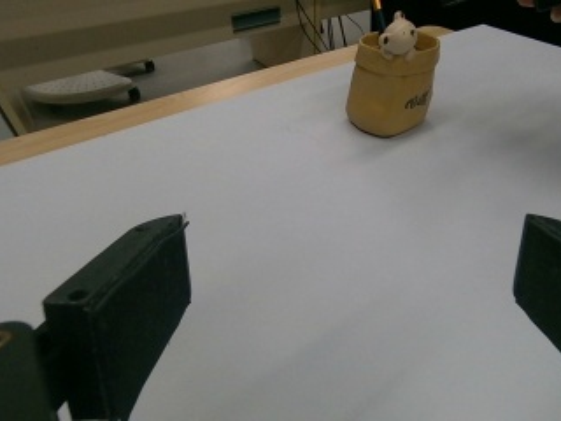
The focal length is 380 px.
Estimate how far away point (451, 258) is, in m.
0.249
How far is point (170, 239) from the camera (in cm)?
8.6
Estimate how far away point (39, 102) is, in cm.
176.2
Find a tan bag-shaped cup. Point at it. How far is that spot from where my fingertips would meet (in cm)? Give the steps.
Where the fingertips would meet: at (344, 235), depth ≈ 11.4 cm
Tan bag-shaped cup: at (390, 92), depth ≈ 33.4 cm
Forward = object depth − fingertip depth = 33.4 − 11.4 = 22.0 cm
Right of the fingertips ≈ 5.9 cm
Down from the fingertips ≈ -11.2 cm
Total distance = √(forward² + right² + down²) = √(22.0² + 5.9² + (-11.2)²) = 25.4 cm
